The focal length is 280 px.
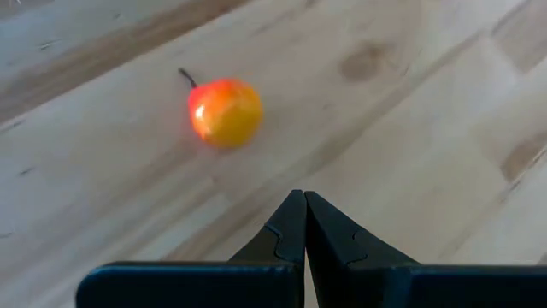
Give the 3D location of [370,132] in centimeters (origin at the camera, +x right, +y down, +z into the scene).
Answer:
(5.7, -1.5, 16.6)

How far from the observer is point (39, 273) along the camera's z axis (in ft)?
0.386

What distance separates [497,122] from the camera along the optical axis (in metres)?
0.191

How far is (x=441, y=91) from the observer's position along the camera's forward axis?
7.22 inches

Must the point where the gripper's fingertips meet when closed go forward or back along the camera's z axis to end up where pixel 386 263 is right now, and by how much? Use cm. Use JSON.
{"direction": "back", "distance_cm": 5.4}

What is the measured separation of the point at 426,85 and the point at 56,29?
212 mm

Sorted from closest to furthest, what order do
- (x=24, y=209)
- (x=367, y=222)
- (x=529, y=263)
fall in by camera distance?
(x=24, y=209) < (x=367, y=222) < (x=529, y=263)

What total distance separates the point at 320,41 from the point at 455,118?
0.104 m

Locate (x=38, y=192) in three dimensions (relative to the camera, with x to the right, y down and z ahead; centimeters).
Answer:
(-10.5, 1.6, 12.2)

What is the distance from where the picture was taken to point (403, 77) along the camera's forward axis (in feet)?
0.584

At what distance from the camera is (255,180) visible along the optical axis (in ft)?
0.479

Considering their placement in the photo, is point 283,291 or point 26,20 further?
point 26,20

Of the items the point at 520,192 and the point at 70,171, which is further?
the point at 520,192

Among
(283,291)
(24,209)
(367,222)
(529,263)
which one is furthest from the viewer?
(529,263)

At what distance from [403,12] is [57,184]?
224mm

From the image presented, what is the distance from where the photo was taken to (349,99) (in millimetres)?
166

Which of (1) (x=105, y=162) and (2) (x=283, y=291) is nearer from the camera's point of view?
(2) (x=283, y=291)

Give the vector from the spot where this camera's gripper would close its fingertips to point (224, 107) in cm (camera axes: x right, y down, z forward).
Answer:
(-3.3, -4.1, 1.5)

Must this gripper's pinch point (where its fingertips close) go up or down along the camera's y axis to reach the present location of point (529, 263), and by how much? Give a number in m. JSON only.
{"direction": "down", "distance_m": 0.051}

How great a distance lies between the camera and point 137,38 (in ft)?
0.465

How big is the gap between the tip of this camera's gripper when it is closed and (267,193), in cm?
3.9

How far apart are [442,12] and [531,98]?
9.3 cm

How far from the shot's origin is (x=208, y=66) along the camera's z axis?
149 millimetres

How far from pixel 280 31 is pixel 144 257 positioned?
0.141 metres

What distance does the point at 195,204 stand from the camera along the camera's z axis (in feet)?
0.450

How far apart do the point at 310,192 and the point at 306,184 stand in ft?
0.168

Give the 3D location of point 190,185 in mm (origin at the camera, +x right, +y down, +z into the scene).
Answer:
(-42, 14, 138)
